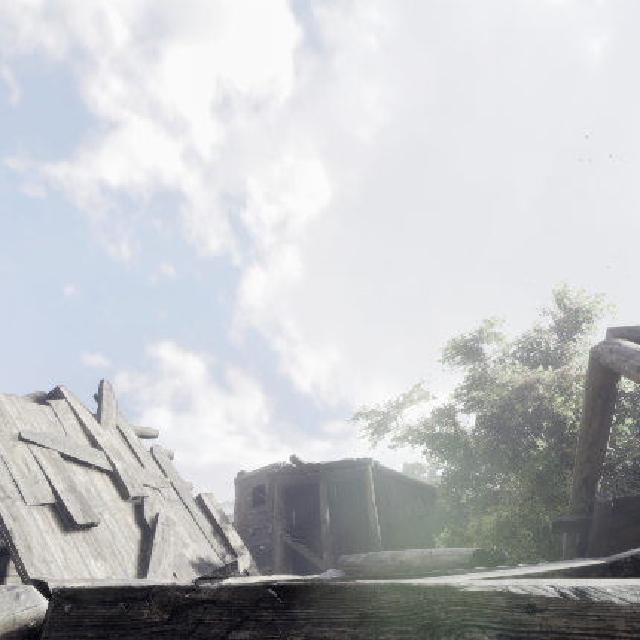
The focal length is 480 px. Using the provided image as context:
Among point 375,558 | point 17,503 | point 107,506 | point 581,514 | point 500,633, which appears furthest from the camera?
point 375,558

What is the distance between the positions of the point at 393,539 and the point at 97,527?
19.3 m

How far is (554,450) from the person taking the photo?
10.6 m

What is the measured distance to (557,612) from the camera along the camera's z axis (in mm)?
1605

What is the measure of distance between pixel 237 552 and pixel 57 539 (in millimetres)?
3137

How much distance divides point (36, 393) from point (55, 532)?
3.26m

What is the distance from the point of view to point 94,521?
6.13 meters

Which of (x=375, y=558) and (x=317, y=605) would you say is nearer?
(x=317, y=605)

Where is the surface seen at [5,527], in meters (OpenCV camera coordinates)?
(-3.38, 2.28, 5.30)

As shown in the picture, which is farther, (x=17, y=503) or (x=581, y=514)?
(x=581, y=514)

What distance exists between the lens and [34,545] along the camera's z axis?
5354mm

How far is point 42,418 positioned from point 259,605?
6.79 m

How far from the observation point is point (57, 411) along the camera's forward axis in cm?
777

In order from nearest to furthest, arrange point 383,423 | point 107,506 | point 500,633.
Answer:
point 500,633
point 107,506
point 383,423

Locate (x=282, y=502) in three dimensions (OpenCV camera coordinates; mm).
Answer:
(-1758, 8985, 22768)

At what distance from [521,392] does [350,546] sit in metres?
15.6

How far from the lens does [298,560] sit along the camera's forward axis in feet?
75.9

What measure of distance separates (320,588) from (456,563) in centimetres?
617

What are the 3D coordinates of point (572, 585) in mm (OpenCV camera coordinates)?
(974, 1028, 1686)

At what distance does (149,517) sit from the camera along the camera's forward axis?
7.05 m

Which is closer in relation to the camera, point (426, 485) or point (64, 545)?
point (64, 545)

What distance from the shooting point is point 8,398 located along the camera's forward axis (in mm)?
7242

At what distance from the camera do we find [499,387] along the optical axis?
10727mm
